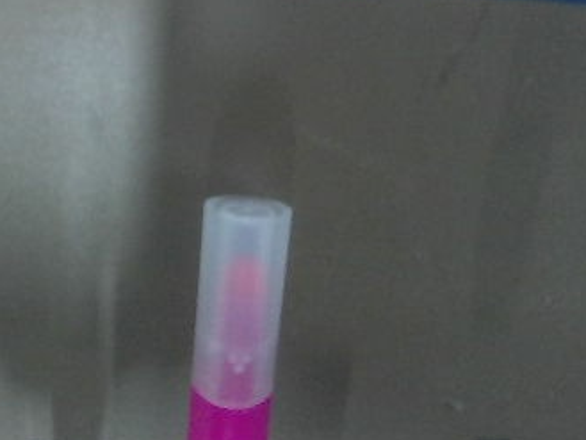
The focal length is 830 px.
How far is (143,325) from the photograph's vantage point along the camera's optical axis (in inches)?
6.23

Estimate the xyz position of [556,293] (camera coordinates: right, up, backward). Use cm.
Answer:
(5.0, -1.4, -16.6)

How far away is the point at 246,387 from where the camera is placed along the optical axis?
0.16m

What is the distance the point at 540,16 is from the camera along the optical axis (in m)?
0.15

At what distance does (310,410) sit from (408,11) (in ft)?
0.26

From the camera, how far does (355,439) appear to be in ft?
0.56

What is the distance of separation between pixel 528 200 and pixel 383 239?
28 mm

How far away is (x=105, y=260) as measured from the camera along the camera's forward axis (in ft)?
0.51

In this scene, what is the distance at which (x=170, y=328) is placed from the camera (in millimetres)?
159

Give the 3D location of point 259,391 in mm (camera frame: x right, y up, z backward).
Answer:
(-7, -32, -159)

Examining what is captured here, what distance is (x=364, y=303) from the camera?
162 mm

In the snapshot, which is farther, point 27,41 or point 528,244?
point 528,244

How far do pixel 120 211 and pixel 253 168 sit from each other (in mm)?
26

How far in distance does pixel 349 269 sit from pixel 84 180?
53mm

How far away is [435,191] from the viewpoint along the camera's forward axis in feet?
0.52

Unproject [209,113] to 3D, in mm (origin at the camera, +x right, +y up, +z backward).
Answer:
(-15, 19, -148)

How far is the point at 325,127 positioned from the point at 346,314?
0.121 ft

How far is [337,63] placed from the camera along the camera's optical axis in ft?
0.49

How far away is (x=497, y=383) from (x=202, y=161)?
0.07 m
